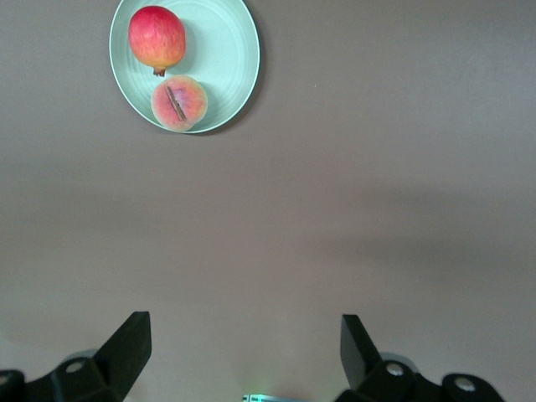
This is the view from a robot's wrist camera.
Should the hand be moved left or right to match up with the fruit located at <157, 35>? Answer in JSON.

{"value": "left"}

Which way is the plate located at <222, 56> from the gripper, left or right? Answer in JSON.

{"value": "left"}

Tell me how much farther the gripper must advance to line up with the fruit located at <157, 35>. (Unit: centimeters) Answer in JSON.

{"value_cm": 30.8}

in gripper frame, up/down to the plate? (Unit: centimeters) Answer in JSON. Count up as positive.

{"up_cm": 24.4}

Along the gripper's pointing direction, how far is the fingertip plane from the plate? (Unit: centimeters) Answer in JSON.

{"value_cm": 36.5}

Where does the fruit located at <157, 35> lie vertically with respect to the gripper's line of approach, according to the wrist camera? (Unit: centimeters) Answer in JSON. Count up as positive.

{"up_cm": 25.4}

